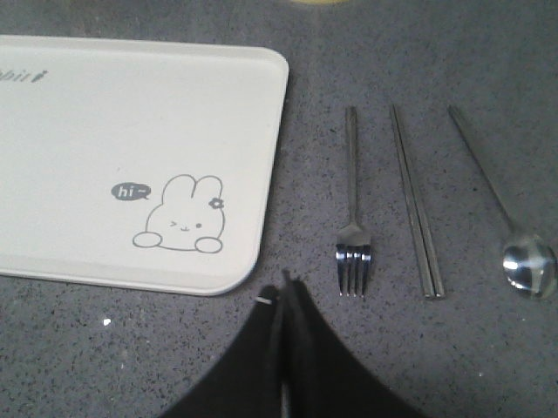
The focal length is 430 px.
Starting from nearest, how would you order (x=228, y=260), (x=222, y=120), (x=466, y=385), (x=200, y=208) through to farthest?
(x=466, y=385), (x=228, y=260), (x=200, y=208), (x=222, y=120)

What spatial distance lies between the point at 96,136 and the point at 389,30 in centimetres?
31.8

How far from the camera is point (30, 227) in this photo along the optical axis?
333 millimetres

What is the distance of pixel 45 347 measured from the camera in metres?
0.284

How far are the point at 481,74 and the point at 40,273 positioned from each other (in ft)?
1.373

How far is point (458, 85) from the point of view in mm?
409

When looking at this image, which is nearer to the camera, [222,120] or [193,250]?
[193,250]

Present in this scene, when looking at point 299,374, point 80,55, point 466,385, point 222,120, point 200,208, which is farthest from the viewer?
point 80,55

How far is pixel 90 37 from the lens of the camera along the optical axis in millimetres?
474

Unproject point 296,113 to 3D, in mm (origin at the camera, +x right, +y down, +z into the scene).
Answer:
(18, -79, 397)

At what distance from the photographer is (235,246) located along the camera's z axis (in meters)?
0.318

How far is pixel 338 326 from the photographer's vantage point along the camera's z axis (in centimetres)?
28.4

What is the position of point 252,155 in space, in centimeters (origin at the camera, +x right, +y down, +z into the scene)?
(-2.0, -3.7, 36.7)

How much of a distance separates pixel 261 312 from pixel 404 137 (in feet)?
1.014

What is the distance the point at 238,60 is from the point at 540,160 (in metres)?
0.289

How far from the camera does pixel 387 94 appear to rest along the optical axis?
0.406m

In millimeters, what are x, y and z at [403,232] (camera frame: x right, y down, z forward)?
(95, 25, 321)

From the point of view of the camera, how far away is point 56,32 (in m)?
0.480

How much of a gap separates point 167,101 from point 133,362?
0.782 ft

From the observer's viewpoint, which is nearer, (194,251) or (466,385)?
(466,385)

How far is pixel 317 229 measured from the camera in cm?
32.6

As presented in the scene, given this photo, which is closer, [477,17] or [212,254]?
[212,254]

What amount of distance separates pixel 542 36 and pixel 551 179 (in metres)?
0.195
